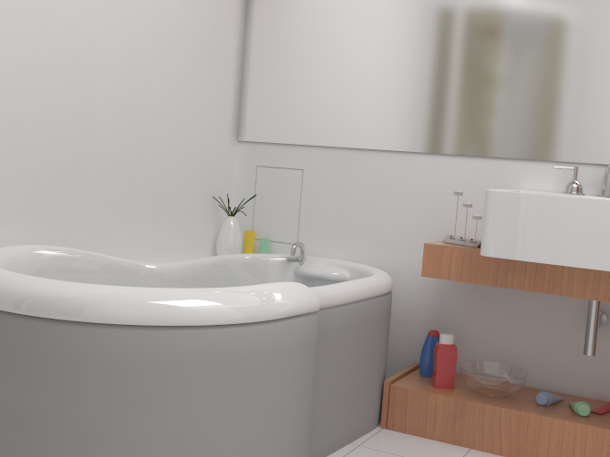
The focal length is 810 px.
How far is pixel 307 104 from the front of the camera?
3505 millimetres

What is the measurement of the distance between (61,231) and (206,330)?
1.09 metres

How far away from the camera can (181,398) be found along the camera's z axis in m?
1.83

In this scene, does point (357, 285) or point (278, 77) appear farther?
point (278, 77)

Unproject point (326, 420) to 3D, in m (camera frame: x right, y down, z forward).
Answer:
(0.07, 0.63, 2.67)

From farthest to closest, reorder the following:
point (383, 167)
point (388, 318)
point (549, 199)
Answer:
point (383, 167), point (388, 318), point (549, 199)

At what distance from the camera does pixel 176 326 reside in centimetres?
183

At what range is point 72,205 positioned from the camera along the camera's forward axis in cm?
277

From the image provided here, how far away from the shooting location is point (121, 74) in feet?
9.57

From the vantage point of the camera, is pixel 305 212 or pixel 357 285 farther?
pixel 305 212

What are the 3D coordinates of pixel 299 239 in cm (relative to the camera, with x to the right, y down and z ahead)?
(-2, 5, 356)

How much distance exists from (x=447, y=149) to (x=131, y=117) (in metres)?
1.24

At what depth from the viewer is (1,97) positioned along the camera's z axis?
8.01 feet

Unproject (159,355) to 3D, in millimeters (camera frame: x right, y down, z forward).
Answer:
(-325, 283, 1806)

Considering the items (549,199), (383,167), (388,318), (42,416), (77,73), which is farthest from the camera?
(383,167)

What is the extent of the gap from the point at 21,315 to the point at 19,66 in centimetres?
100

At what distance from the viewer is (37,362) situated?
1800 millimetres

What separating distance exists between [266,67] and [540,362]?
5.58 feet

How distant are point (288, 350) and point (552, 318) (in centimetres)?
144

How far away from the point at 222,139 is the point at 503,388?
1587 millimetres

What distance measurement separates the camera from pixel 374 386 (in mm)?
2963

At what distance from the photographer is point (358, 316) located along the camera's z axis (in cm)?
279

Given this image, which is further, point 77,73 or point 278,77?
point 278,77
